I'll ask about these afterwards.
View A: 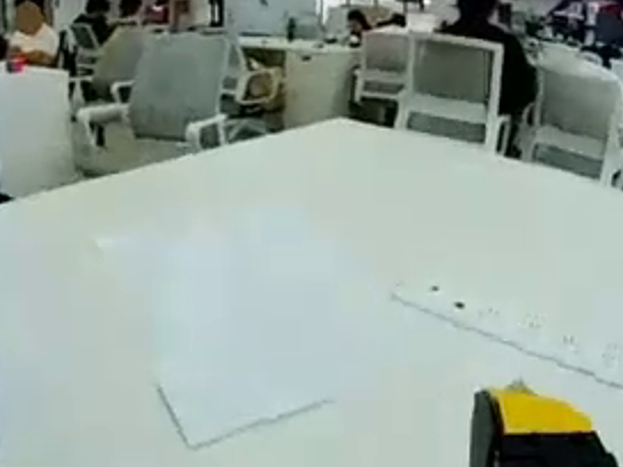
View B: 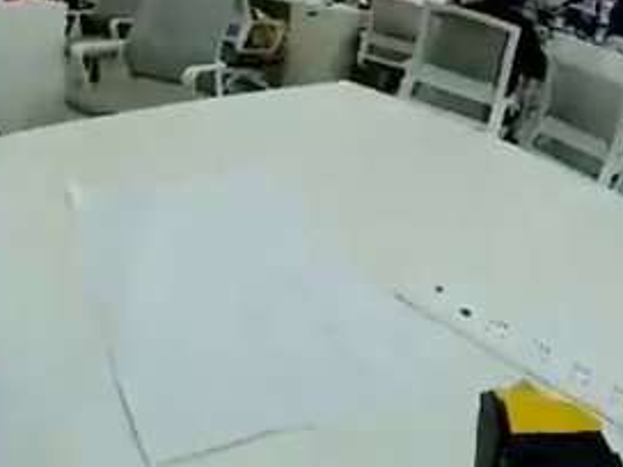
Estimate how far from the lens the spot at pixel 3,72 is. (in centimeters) 158.1
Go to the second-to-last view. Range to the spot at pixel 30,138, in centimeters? 178.5
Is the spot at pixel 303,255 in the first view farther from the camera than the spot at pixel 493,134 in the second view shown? No.
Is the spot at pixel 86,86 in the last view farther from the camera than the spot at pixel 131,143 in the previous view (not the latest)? No.
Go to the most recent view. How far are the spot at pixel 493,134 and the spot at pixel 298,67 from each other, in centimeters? 195.5
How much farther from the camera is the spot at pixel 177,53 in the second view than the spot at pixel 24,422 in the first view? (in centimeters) 158.4
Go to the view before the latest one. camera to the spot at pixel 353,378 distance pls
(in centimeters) 33.0
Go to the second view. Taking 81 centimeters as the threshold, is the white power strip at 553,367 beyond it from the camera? No.
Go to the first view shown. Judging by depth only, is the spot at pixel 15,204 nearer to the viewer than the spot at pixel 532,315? No.
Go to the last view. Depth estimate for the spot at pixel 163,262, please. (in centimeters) 35.9
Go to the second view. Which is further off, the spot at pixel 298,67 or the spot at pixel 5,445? spot at pixel 298,67
